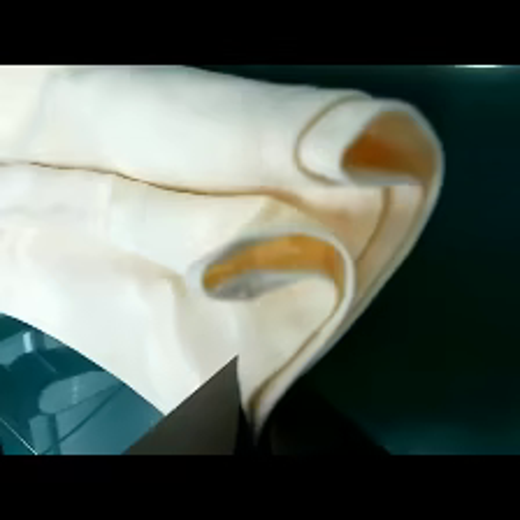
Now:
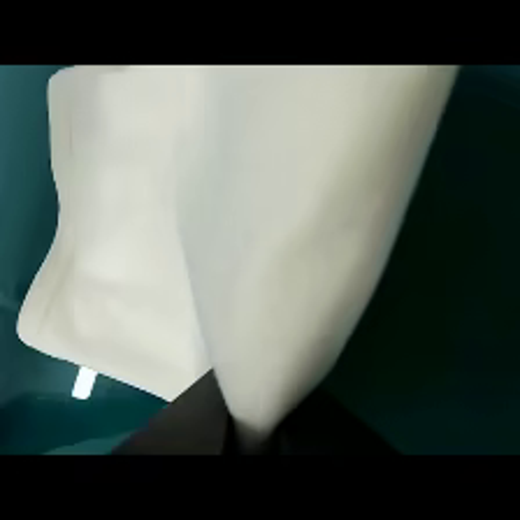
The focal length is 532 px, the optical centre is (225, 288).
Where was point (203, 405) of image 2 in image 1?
on the gripper
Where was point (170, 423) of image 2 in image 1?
on the gripper
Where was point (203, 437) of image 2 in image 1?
on the gripper
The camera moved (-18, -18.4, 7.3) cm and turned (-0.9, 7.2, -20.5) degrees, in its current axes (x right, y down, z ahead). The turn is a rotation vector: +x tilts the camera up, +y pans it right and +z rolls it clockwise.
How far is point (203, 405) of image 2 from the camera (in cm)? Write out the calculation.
Same point in image 1: it moves with the camera, so can't triangulate
Depth ≈ 13.0 cm
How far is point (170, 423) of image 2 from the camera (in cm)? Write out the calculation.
Same point in image 1: it moves with the camera, so can't triangulate
Depth ≈ 11.9 cm
